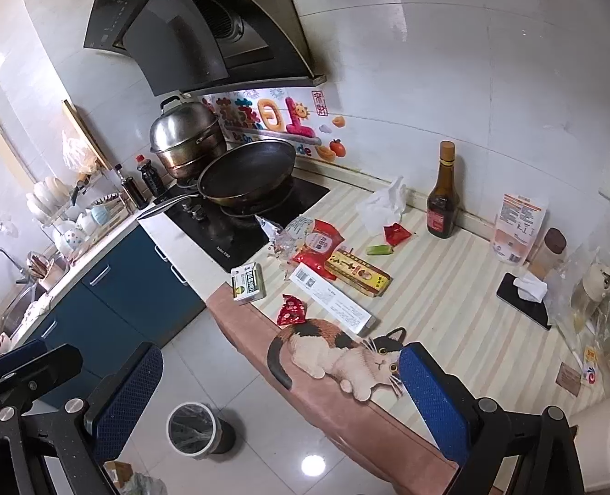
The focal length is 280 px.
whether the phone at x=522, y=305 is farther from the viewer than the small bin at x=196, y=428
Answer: nope
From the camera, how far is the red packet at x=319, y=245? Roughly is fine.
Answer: about 0.68 meters
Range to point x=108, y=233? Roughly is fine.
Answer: about 1.09 meters
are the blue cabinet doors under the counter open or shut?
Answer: shut
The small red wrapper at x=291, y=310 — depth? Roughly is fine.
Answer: about 0.58 meters
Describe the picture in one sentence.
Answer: A kitchen seen from above, with a wok and a steamer pot on a black cooktop under a range hood, and a striped counter holding snack packets, small boxes, a sauce bottle and a cat-print mat, with two blue-padded gripper jaws at the bottom.
